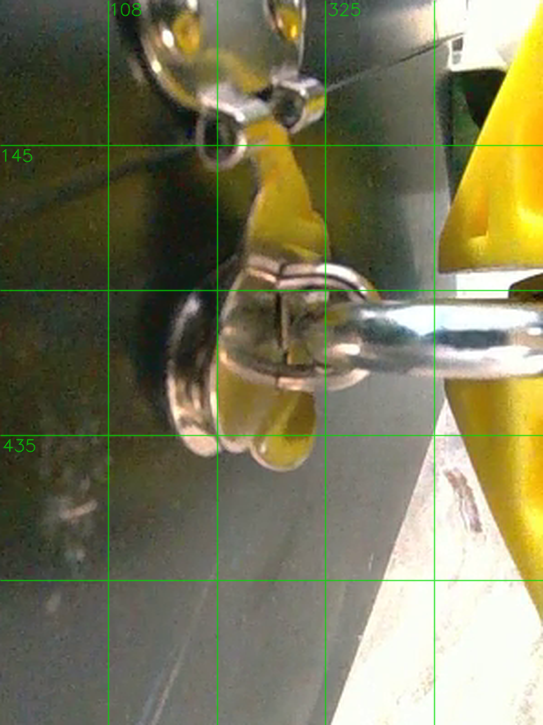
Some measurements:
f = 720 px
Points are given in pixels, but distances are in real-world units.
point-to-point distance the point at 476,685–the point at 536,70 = 11.6 centimeters.
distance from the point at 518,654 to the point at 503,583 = 1.9 centimeters.
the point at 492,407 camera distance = 7.8 centimeters.
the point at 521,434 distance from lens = 7.2 centimeters.
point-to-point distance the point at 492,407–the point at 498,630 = 9.4 centimeters.
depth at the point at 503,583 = 16.6 centimeters.
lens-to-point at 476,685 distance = 14.1 centimeters.
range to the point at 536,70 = 6.7 centimeters.
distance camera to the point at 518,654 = 14.9 centimeters.
